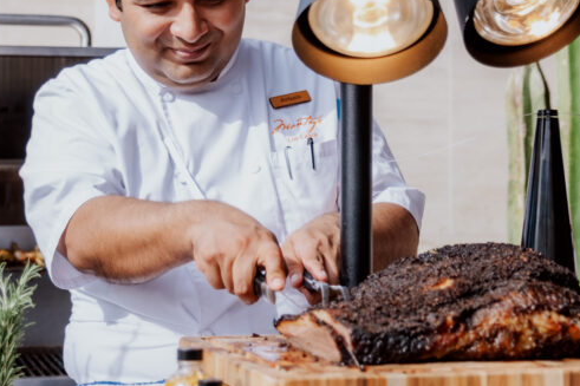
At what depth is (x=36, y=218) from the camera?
5.33ft

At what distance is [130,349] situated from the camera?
1.72 meters

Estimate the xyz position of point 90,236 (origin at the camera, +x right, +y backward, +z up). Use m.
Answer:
(-0.32, -1.51, -0.07)

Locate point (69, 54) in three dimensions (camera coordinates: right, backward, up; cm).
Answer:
(-64, -268, 40)

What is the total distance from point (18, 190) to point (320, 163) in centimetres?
160

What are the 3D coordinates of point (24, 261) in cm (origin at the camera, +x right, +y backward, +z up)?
(-85, -301, -22)

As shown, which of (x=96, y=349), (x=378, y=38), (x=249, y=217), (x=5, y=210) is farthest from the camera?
(x=5, y=210)

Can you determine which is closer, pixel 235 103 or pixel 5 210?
pixel 235 103

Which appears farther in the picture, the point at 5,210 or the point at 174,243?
the point at 5,210

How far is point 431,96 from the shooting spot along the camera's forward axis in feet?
11.1

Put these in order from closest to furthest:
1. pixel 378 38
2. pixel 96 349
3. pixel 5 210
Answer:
pixel 378 38 < pixel 96 349 < pixel 5 210

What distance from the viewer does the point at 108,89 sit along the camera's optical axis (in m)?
1.86

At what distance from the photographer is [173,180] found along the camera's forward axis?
72.6 inches

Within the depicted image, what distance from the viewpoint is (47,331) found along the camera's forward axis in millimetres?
3093

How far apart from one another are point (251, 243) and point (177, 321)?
58 centimetres

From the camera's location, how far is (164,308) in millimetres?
1739

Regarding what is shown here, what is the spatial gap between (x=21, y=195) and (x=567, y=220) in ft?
7.52

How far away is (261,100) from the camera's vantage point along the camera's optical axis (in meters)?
1.94

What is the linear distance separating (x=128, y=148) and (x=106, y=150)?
61 millimetres

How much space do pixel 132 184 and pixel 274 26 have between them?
1503 millimetres

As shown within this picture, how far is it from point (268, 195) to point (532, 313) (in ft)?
3.04

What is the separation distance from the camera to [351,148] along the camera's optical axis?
111 centimetres

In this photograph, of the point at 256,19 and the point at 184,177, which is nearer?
the point at 184,177
